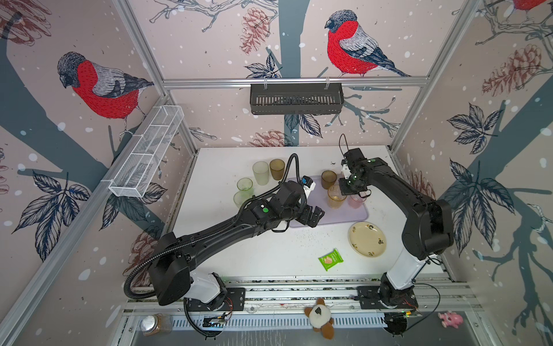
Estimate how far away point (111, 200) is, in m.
0.69
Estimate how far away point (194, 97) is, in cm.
100.3
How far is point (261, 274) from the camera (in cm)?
80.2
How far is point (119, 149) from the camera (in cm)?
72.9
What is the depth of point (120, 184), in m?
0.68
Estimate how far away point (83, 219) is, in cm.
55.7
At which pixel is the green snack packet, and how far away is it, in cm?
(333, 258), 82.2 cm
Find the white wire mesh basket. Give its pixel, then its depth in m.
(132, 180), 0.705 m
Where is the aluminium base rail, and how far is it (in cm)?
(237, 290), 76.0 cm
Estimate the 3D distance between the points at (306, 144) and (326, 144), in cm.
11.9
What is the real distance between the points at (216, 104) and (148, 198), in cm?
53.2
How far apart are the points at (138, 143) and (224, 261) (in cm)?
54.5
